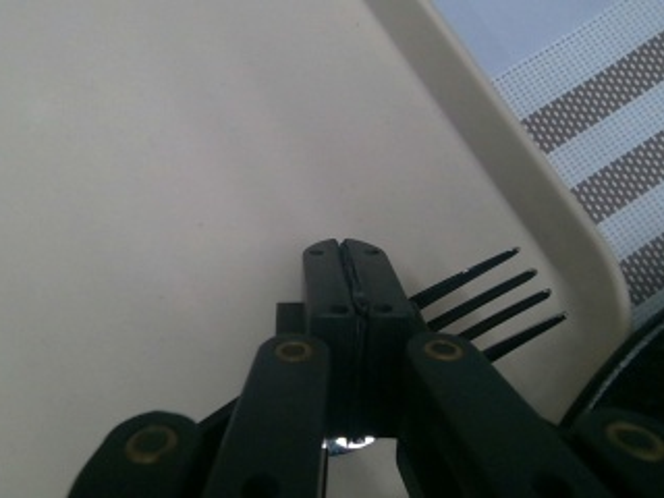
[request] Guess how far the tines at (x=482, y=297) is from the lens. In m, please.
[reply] 0.116
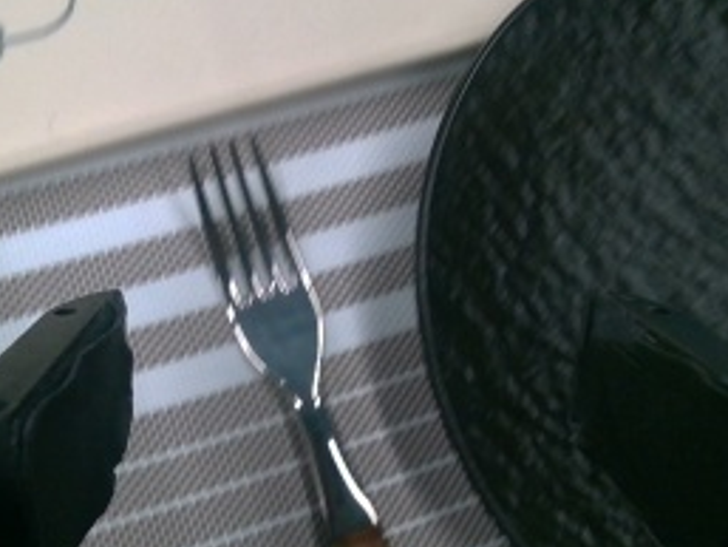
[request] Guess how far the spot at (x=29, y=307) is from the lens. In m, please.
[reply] 0.151
